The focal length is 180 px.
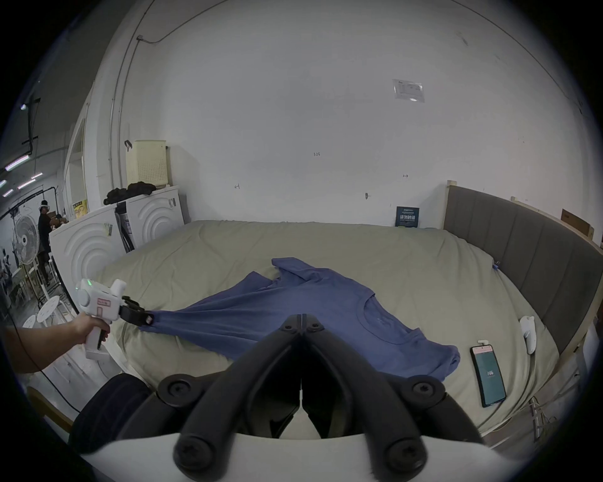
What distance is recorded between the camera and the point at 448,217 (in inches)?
35.60

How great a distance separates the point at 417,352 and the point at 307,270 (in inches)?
15.50

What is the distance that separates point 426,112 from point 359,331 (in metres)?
1.394

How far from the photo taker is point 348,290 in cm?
49.2

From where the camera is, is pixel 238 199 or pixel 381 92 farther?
pixel 238 199

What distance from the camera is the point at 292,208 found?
1.307m

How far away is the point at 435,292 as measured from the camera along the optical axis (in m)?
0.442

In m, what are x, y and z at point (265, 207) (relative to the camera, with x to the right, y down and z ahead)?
(-0.285, -0.260, 1.358)

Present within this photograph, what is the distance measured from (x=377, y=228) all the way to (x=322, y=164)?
0.562 m

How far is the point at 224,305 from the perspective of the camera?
1.470 feet

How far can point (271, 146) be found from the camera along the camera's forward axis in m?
1.171

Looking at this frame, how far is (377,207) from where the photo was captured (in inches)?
46.01

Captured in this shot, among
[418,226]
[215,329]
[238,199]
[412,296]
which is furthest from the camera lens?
[238,199]

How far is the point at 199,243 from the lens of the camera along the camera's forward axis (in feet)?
2.925

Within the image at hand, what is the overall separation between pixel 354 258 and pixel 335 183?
26.50 inches

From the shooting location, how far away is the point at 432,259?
0.618m

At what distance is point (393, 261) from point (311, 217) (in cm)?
76.7

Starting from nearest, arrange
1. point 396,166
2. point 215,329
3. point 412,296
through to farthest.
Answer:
1. point 215,329
2. point 412,296
3. point 396,166

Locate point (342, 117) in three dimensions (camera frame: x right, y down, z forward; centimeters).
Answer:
(27.3, -83.0, 99.1)

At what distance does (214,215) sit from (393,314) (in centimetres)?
156.3

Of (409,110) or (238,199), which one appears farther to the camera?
(238,199)

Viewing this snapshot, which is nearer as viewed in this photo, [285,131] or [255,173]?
[285,131]

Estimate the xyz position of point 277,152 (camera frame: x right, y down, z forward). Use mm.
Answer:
(-173, -644, 1178)
